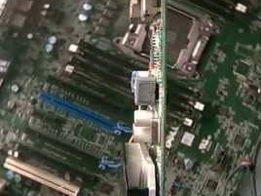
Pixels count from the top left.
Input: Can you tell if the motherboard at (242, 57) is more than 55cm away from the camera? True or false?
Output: false
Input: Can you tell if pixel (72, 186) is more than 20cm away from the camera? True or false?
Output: true
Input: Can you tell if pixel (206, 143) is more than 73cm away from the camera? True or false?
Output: false
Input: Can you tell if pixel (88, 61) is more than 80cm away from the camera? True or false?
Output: false
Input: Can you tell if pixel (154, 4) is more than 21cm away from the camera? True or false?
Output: false
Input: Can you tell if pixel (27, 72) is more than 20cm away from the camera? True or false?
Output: true
